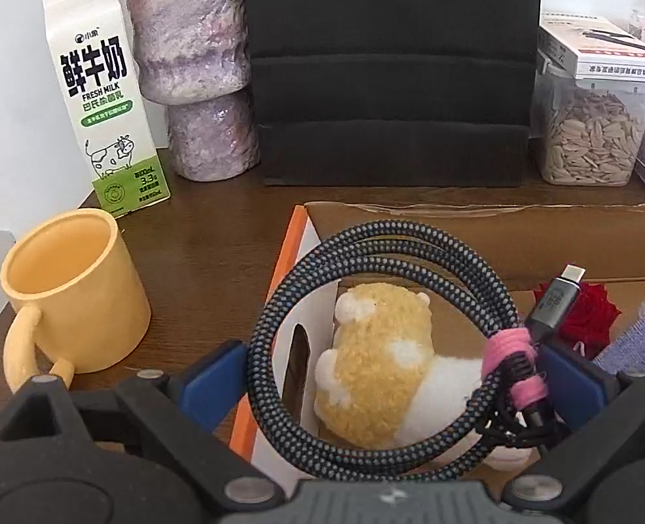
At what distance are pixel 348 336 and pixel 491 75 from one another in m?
0.271

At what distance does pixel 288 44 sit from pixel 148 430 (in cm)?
38.7

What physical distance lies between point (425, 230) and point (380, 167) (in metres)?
0.308

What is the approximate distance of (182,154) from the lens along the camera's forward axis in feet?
1.594

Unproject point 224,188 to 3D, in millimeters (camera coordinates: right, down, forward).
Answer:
(-100, -73, 486)

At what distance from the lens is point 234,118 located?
0.467 meters

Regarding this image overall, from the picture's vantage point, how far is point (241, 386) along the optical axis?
14.0cm

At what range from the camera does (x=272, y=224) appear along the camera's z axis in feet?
1.409

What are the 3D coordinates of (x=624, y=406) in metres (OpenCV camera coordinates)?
(0.054, 0.028, 0.074)

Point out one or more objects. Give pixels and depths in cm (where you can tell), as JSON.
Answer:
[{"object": "black paper bag", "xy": [390, 11], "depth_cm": 36.6}, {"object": "yellow mug", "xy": [69, 293], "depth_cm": 27.2}, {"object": "orange cardboard box", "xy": [501, 221], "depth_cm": 30.2}, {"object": "milk carton", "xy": [103, 96], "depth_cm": 39.2}, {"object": "seed jar", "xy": [594, 130], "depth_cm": 38.7}, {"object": "coiled braided cable", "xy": [331, 286]}]

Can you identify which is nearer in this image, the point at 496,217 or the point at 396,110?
the point at 496,217

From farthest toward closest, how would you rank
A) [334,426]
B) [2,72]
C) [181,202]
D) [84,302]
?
1. [2,72]
2. [181,202]
3. [84,302]
4. [334,426]

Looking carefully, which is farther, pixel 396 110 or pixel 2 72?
pixel 2 72

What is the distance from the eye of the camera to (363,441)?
0.729 feet

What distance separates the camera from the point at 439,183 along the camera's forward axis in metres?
0.453

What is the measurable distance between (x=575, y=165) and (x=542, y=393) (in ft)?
1.207

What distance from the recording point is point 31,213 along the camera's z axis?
2.367 feet

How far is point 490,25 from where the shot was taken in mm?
352
